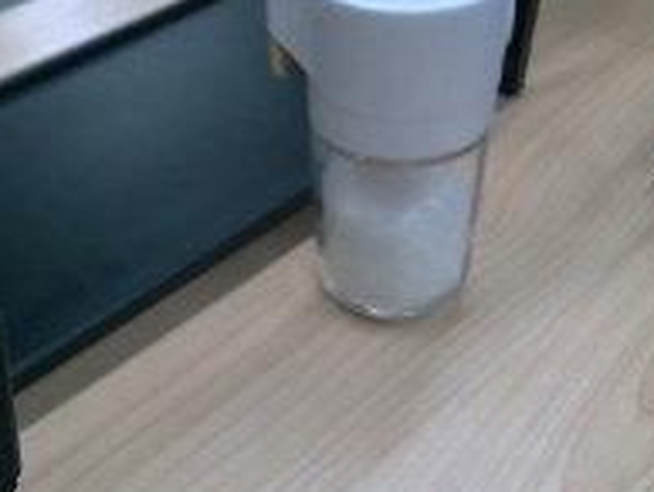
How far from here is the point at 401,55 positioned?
243mm

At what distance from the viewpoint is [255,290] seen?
0.338 metres

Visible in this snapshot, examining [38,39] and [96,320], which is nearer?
[96,320]

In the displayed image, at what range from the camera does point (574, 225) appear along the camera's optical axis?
369 millimetres

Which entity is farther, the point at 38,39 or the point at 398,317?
the point at 38,39

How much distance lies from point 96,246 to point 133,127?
0.334ft

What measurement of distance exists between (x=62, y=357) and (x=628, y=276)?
0.825 feet

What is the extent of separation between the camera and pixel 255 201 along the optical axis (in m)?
0.360

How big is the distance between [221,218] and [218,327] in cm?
5.7

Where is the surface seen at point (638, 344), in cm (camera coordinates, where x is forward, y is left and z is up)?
(31.1, -12.9, -4.1)

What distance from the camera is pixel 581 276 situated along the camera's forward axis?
0.341m

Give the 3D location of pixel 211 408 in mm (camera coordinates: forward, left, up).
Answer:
(288, 46, -65)

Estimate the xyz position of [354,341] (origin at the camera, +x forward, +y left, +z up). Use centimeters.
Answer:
(31.4, -1.1, -4.1)

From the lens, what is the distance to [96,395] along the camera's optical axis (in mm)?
294

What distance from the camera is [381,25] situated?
0.237 m

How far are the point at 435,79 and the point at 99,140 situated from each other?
225 millimetres

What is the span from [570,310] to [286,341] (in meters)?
0.124

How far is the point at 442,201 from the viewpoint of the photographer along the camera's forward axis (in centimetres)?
28.7

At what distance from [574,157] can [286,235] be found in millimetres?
166

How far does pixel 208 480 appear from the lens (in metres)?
0.264
